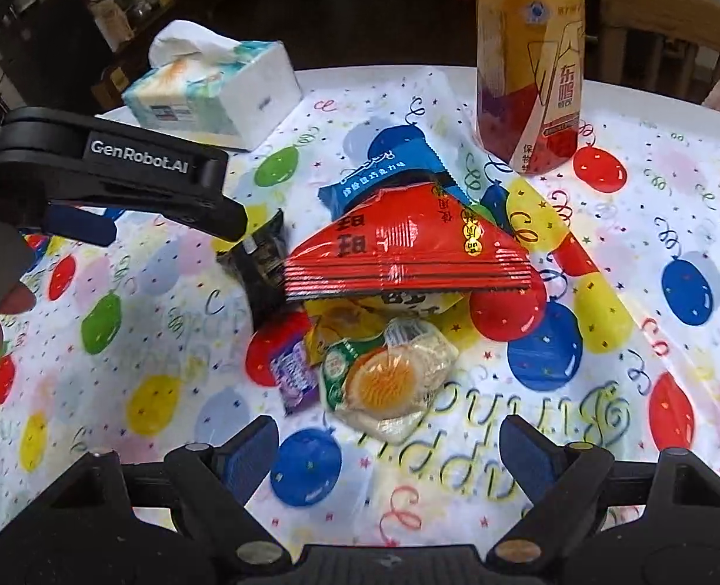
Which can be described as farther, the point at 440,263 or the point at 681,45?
the point at 681,45

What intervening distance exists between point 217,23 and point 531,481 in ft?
10.414

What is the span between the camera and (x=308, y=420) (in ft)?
0.753

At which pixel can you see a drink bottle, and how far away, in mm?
(533, 44), 198 mm

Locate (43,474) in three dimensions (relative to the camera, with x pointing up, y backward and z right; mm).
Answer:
(-133, -250, -246)

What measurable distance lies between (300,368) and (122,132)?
0.150 metres

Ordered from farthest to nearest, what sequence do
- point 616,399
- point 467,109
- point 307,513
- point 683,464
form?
point 467,109, point 307,513, point 616,399, point 683,464

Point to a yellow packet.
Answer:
(336, 320)

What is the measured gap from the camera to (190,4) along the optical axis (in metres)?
2.298

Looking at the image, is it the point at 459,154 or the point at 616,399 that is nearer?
the point at 616,399

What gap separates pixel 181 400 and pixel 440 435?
6.27 inches

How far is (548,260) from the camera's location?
235mm

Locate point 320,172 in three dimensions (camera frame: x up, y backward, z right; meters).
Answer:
(0.091, -0.324, -0.030)

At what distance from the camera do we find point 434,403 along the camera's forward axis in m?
0.218

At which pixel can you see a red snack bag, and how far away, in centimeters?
(412, 250), 18.5 centimeters

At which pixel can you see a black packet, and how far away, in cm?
(262, 256), 25.8 cm

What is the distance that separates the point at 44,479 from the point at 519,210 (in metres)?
0.386

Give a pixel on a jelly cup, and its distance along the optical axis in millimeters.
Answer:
(389, 382), 201 millimeters

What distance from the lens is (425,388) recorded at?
0.668 ft

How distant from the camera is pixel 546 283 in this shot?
23.4cm

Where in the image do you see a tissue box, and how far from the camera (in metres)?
(212,88), 0.310 metres

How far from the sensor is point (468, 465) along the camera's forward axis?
19.8cm

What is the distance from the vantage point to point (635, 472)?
76 mm
